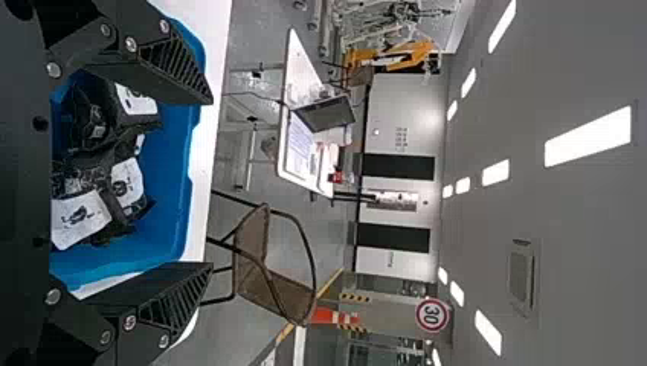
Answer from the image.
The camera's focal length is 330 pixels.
how much deeper in the frame is pixel 530,240 than pixel 580,264
Round it. 3 feet
how much deeper in the frame is pixel 539,246 than pixel 127,102
Round it. 10 feet
how much deeper in the frame is pixel 513,168 than pixel 542,218
Round it. 3 feet
